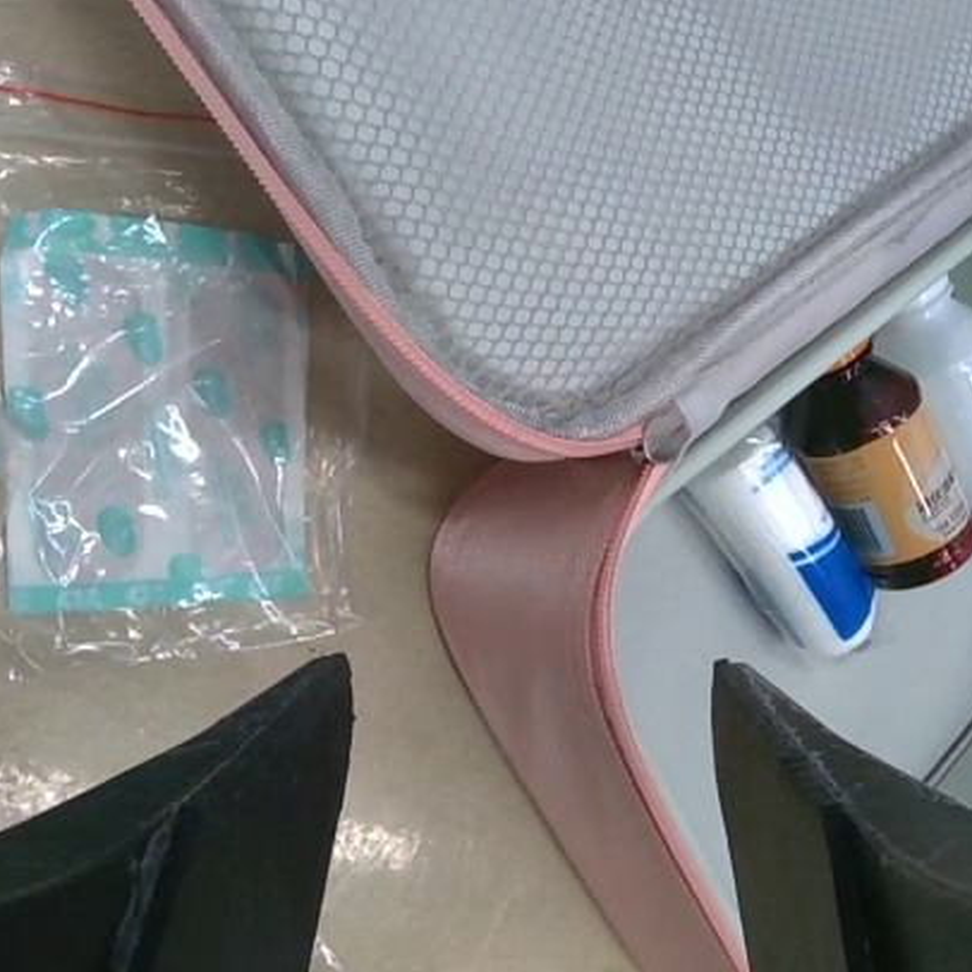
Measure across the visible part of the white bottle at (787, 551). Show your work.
Actual span ≈ 3.3 cm
Edges: (746, 580), (832, 520)
Apparent span = √((832 − 746)² + (580 − 520)²) = 105 px
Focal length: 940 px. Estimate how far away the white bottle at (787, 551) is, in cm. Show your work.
Distance from the camera = focal length × actual span ÷ apparent span = 940 × 3.3 ÷ 105 = 29.5 cm
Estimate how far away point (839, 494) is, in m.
0.306
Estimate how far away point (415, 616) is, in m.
0.259
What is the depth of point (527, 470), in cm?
23.1
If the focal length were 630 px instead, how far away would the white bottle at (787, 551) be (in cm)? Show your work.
Distance from the camera = focal length × actual span ÷ apparent span = 630 × 3.3 ÷ 105 = 19.8 cm
